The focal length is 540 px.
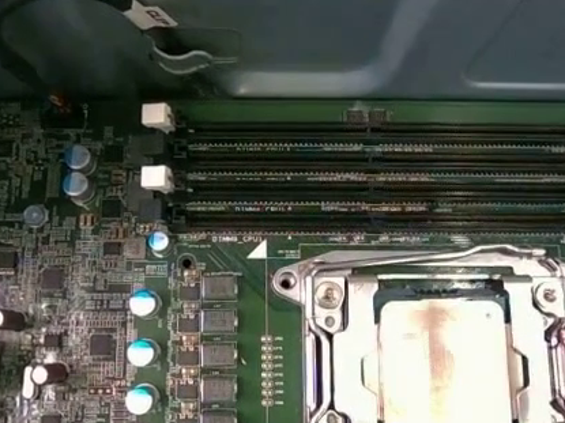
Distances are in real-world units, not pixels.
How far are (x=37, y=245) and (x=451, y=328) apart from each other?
0.132m

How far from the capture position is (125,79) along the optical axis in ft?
0.570

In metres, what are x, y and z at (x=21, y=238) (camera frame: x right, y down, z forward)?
(-0.084, 0.009, 0.169)

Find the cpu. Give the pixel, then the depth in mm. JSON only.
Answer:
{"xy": [445, 374], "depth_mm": 161}

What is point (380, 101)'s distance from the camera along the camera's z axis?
0.189 metres

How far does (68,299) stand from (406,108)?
128 mm

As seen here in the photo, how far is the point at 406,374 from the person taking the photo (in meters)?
0.160

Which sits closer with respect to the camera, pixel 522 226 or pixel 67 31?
pixel 67 31

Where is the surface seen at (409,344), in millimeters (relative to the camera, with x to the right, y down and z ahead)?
(38, 40, 163)

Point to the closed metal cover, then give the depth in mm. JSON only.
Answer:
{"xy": [343, 369], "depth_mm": 161}

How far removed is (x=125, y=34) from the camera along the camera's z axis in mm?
152

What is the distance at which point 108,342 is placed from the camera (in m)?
0.163

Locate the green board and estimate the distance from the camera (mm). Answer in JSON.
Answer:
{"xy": [93, 313], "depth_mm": 165}

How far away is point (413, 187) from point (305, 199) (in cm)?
3.6

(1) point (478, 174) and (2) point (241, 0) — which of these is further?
(1) point (478, 174)

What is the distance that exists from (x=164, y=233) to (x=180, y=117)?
36 mm

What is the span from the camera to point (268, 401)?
162mm

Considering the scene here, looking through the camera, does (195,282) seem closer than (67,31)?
No

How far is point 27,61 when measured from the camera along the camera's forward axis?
0.520ft

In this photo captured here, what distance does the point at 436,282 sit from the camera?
0.172 m
